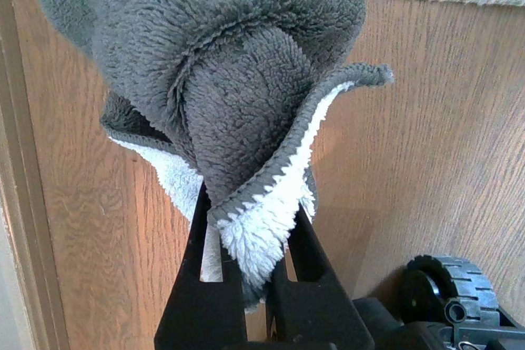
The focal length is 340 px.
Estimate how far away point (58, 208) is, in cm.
51.3
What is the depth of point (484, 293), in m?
0.436
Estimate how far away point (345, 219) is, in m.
0.518
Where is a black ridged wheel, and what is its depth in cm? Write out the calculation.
Position in the image: (443, 279)
Endpoints: (400, 288), (494, 291)
Apparent span = sqrt((494 - 400)^2 + (291 - 288)^2) = 94 px
Actual span ≈ 12.6 cm
Depth = focal length * actual span / apparent span = 340 * 12.6 / 94 = 45.6 cm
